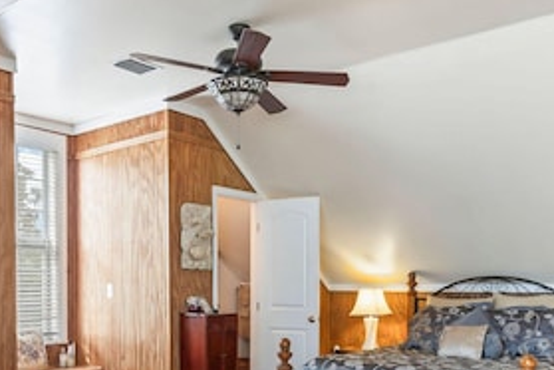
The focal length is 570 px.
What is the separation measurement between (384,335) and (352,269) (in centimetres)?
75

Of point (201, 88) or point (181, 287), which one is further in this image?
point (181, 287)

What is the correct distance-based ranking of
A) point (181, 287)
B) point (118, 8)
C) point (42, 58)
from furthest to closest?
point (181, 287)
point (42, 58)
point (118, 8)

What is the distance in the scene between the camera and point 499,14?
3.50 m

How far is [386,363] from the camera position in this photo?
380 centimetres

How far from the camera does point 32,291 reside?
5.10 m

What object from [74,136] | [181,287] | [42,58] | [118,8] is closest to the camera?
[118,8]

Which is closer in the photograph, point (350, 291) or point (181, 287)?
point (181, 287)

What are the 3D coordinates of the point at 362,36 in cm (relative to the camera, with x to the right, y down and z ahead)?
(51, -88, 378)

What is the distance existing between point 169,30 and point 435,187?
8.34ft

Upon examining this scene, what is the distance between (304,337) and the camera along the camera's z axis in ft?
16.6

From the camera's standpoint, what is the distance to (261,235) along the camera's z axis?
5550 mm

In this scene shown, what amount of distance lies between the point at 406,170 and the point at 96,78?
8.38 ft

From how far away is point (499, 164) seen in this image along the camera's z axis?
4476 millimetres

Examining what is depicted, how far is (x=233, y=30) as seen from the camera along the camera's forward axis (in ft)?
11.5

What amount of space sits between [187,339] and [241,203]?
2538 mm

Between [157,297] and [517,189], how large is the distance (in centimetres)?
300

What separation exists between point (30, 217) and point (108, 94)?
1451mm

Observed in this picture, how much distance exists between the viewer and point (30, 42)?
12.3ft

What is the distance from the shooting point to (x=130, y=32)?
3.59 metres

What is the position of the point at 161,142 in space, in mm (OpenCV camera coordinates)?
(-996, -337, 4936)

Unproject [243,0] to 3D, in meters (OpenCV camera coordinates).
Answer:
(-0.19, -0.94, 3.21)

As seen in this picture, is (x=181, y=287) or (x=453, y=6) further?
(x=181, y=287)
